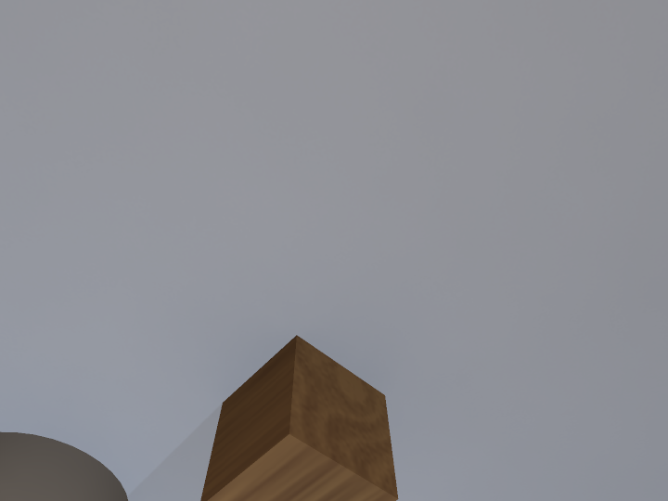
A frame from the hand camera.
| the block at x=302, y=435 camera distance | 11.5 cm. |
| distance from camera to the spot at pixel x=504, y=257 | 12.9 cm. |
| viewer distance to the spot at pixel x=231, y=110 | 11.1 cm. |
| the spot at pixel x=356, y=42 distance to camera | 10.4 cm. |
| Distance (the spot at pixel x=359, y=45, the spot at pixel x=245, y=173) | 3.6 cm. |
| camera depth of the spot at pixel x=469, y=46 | 10.5 cm. |
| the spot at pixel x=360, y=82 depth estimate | 10.8 cm. |
